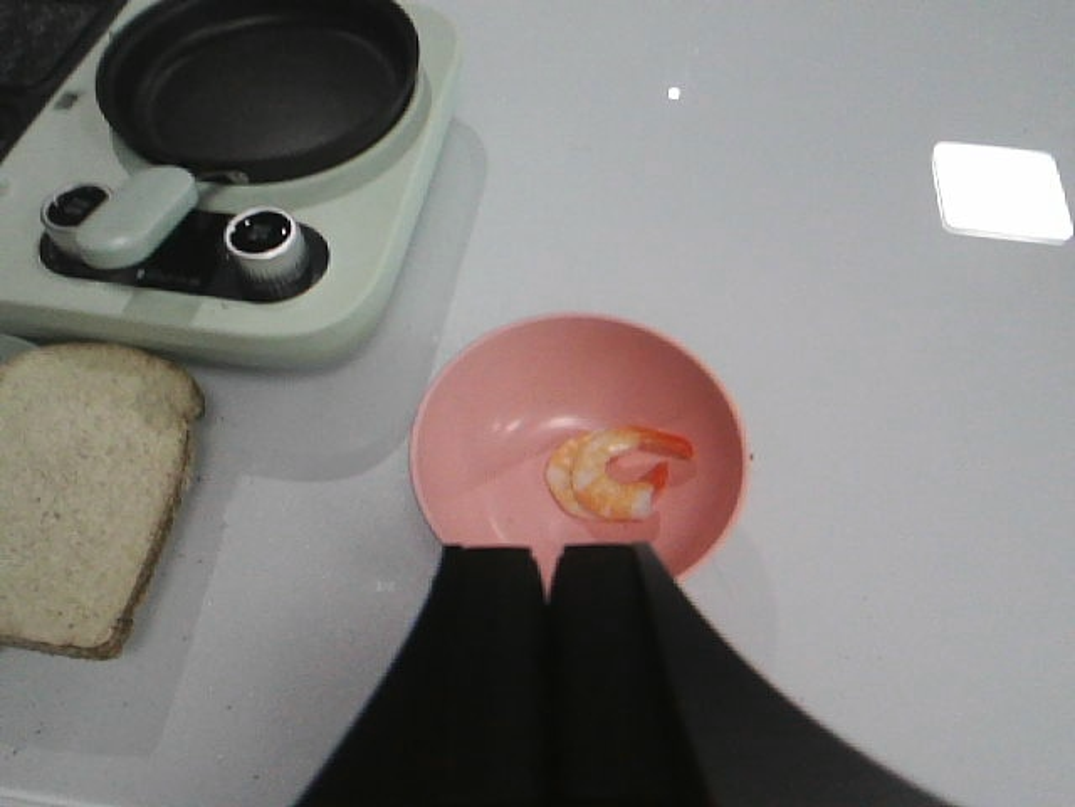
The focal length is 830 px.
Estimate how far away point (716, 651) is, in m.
0.086
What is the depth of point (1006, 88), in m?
0.541
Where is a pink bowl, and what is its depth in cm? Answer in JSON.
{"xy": [546, 379], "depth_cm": 37.7}
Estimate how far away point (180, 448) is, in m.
0.357
